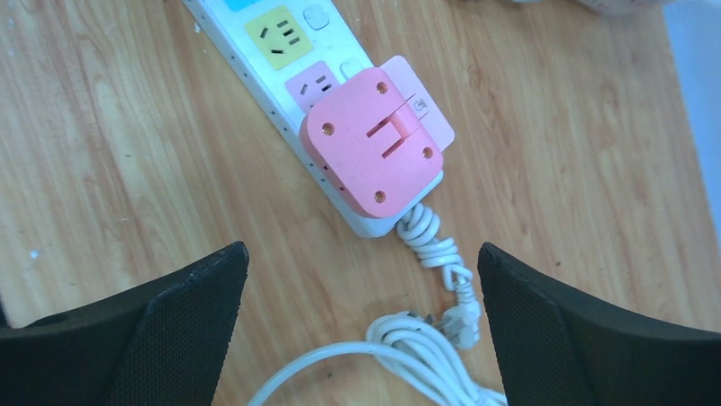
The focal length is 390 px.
(1) If you stuck a marker halfway between the white power strip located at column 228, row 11 and the pink plug, which side of the marker would the white power strip be on, right or left?
Solution: left
(2) Would the horizontal pixel coordinate of the centre be smaller than that of the white power strip?
Solution: no
(3) Moving your eyes downward from the top of the picture, which do you hit first: the pink plug or the white power strip?
Solution: the white power strip
(4) If the photo is revealed on screen with a downward wipe, which of the white power strip or the pink plug shows up first?
Solution: the white power strip
